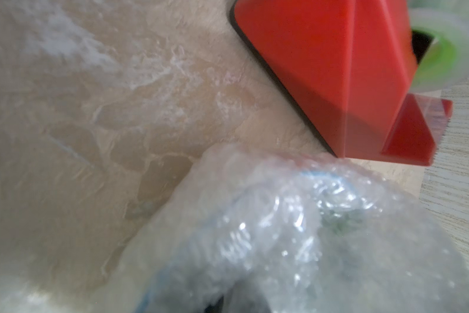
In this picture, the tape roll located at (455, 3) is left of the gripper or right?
My answer: right.
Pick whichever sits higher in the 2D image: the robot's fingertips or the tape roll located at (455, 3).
In the 2D image, the tape roll located at (455, 3) appears higher than the robot's fingertips.
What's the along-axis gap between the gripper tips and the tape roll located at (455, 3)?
Around 2.2 cm to go.
